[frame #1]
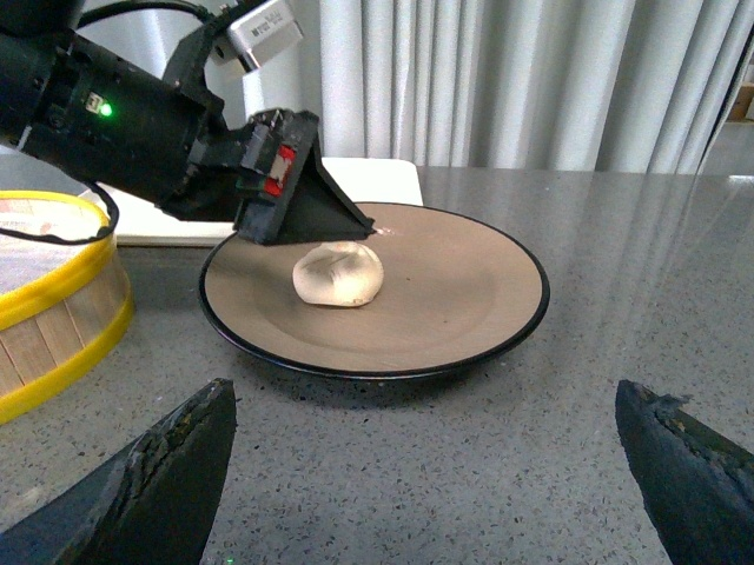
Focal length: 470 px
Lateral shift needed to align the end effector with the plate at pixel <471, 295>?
2.2 in right, roughly.

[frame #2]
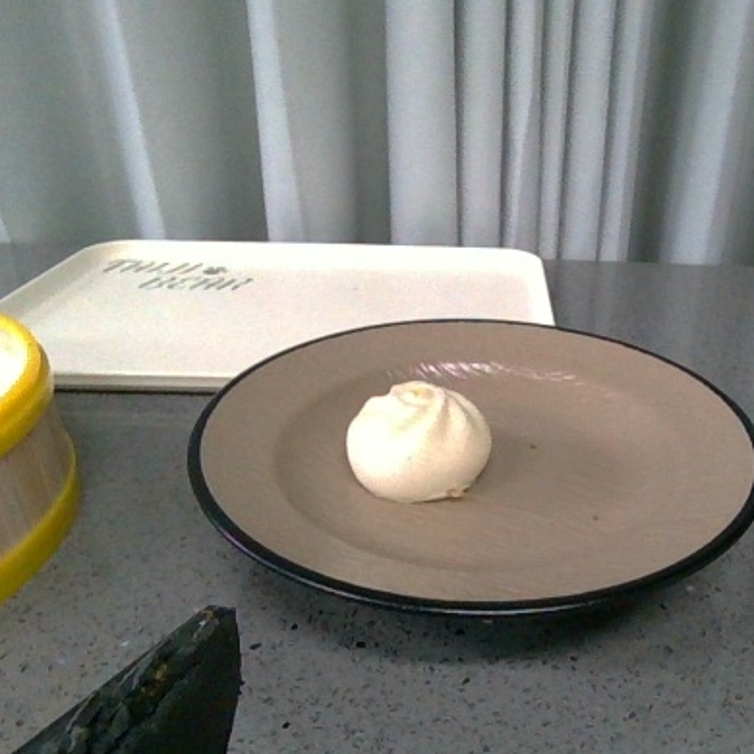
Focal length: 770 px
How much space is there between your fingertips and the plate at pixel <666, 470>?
8.9 in away.

